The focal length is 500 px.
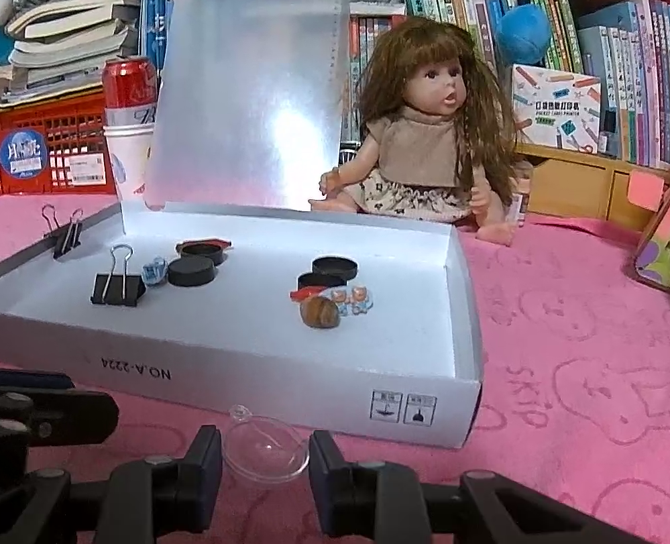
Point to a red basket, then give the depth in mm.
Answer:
(22, 153), 638 mm

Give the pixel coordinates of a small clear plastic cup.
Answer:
(267, 453)

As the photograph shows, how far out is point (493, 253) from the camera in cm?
45.3

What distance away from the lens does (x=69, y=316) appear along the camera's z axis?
28.8 cm

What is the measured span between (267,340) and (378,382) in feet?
0.329

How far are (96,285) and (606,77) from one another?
61.0 cm

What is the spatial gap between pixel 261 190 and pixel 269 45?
0.604 feet

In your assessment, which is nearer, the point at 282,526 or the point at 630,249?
the point at 282,526

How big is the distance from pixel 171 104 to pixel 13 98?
27.2cm

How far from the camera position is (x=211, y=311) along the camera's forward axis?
30.5 centimetres

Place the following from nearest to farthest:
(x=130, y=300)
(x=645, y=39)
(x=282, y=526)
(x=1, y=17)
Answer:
(x=282, y=526), (x=130, y=300), (x=645, y=39), (x=1, y=17)

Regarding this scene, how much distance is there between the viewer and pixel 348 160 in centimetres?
56.0

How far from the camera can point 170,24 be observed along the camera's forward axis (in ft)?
1.839

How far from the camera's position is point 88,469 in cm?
17.2

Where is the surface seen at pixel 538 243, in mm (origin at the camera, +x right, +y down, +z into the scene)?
(215, -33, 499)

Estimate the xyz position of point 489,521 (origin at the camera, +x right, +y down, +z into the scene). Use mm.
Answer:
(26, 38, 69)

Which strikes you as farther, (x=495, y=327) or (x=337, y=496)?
(x=495, y=327)

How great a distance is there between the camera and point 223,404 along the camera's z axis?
0.696 feet

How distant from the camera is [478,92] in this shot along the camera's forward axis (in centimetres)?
50.0
